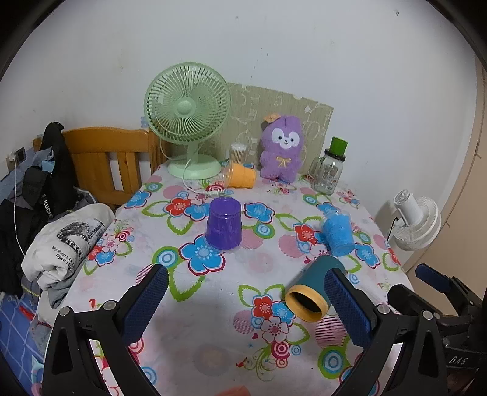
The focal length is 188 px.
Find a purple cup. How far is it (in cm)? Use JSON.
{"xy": [224, 225], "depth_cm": 30.4}
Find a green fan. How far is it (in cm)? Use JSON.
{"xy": [187, 122], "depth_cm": 39.5}
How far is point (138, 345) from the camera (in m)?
0.170
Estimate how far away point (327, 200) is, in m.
0.559
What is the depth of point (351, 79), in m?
0.465
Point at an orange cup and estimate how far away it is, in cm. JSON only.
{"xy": [240, 175], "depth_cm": 48.9}
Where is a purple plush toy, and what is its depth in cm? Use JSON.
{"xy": [281, 148], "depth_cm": 55.0}
